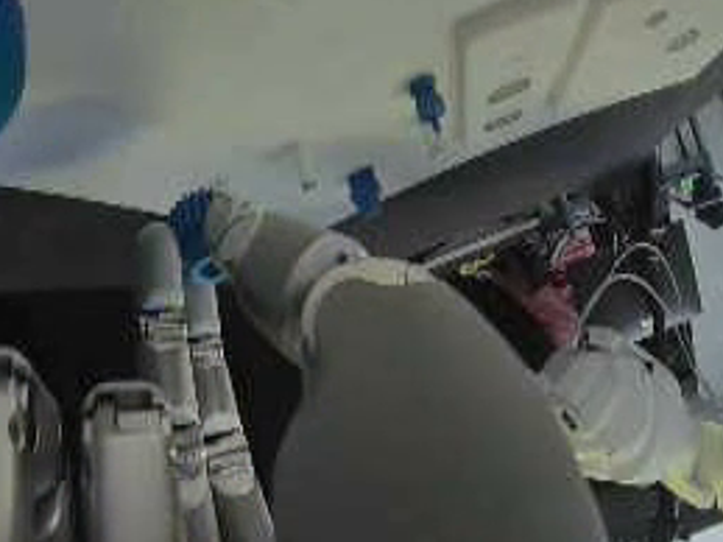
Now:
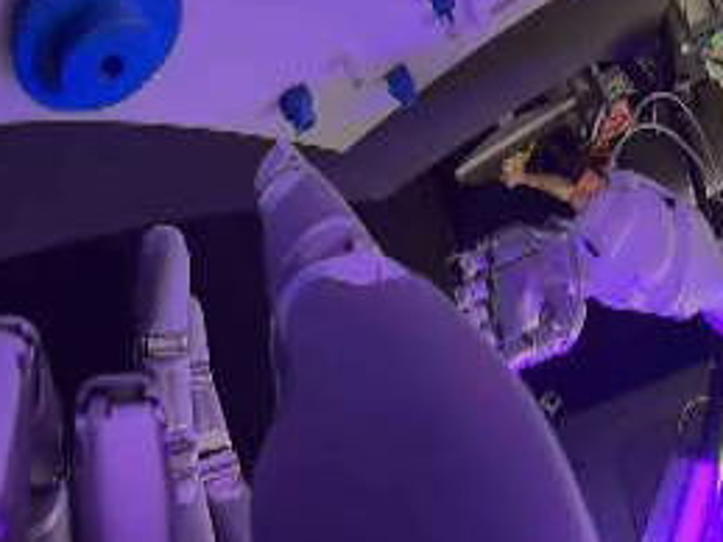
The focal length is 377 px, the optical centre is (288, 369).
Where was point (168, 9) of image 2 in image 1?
[5, 58]
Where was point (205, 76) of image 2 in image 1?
[100, 144]
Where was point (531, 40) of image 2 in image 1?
[516, 165]
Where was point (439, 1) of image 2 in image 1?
[426, 104]
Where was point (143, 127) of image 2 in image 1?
[22, 193]
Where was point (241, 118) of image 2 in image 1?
[157, 199]
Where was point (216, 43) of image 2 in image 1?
[111, 104]
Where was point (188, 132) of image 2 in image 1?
[86, 206]
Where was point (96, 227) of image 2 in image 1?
out of view
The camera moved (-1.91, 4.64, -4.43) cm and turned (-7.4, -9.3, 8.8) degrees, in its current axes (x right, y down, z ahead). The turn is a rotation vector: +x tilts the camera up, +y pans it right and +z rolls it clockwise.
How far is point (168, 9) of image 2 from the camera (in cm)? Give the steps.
In image 1: (5, 58)
Lens distortion: too large to triangulate
Depth ≈ 10.5 cm
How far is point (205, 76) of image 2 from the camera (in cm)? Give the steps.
In image 1: (100, 144)
Lens distortion: too large to triangulate
Depth ≈ 16.9 cm
